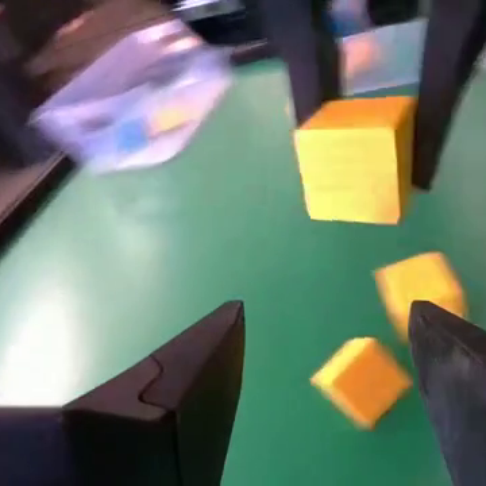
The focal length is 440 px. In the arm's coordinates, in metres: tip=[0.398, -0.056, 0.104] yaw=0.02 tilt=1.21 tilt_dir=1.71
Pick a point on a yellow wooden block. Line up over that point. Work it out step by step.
Yellow wooden block: pixel (362, 380)
Going straight down, the gripper lands at: (403, 485)
Error right in the image ≈ -0.008 m
Error up in the image ≈ 0.040 m
Image right, in the arm's axes = (cos(yaw), sin(yaw)) = (cos(0.02), sin(0.02)) = (1.000, 0.020)
Image up, in the arm's axes = (-sin(yaw), cos(yaw)) = (-0.020, 1.000)
Move = error right × image right + error up × image up = -0.008 × (1.000, 0.020) + 0.040 × (-0.020, 1.000) = (-0.009, 0.040) m
Target = tip + move = (0.398, -0.056) + (-0.009, 0.040) = (0.389, -0.016) m
Length of the move = √((-0.009)² + 0.040²) = 0.041 m
Lined up already (within 0.02 m)? 0.041 ≥ 0.02, so no
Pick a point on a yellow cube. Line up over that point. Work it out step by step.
Yellow cube: pixel (353, 139)
Going straight down, the gripper lands at: (403, 485)
Error right in the image ≈ 0.016 m (as if seen from straight overhead; perspective puts the point's pixel left of the landing spot)
Error up in the image ≈ 0.053 m
Image right, in the arm's axes = (cos(yaw), sin(yaw)) = (cos(0.02), sin(0.02)) = (1.000, 0.020)
Image up, in the arm's axes = (-sin(yaw), cos(yaw)) = (-0.020, 1.000)
Move = error right × image right + error up × image up = 0.016 × (1.000, 0.020) + 0.053 × (-0.020, 1.000) = (0.015, 0.053) m
Target = tip + move = (0.398, -0.056) + (0.015, 0.053) = (0.413, -0.003) m
Length of the move = √(0.015² + 0.053²) = 0.055 m
Lined up already (within 0.02 m)? 0.055 ≥ 0.02, so no
